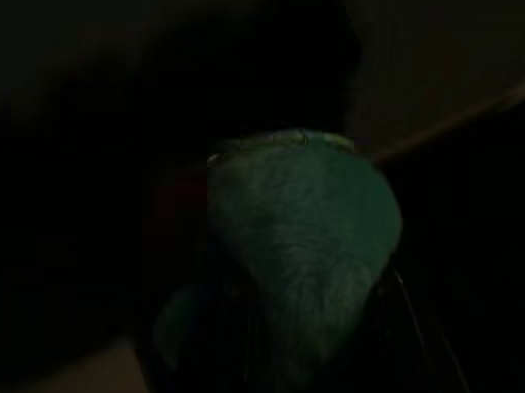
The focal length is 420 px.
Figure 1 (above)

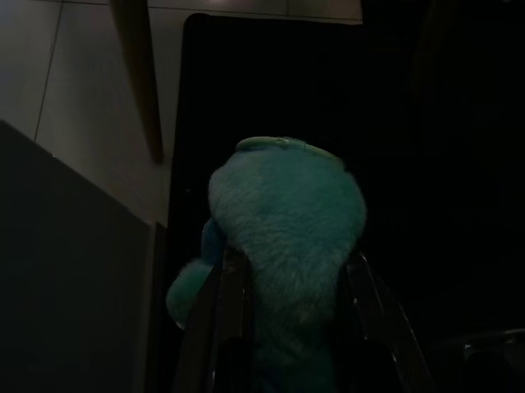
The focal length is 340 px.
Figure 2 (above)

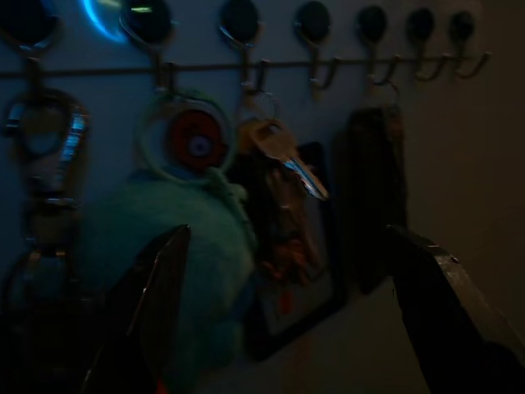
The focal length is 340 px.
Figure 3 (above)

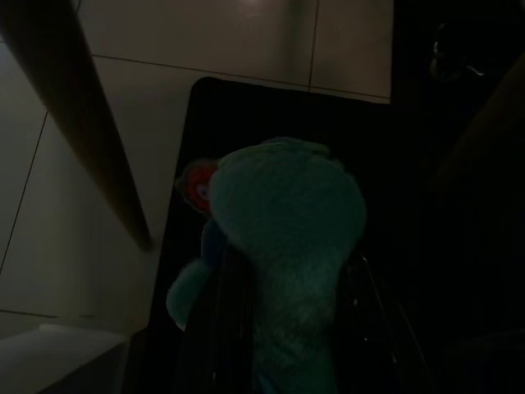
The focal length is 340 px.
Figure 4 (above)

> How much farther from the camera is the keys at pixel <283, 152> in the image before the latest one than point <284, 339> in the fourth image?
88 mm
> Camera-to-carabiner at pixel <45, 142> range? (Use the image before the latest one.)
123 mm
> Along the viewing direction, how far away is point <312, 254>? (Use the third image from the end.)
85 mm
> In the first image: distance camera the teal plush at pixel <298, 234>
76 mm
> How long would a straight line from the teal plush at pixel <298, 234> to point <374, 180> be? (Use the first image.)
21 mm
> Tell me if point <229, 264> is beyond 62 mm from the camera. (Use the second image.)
yep
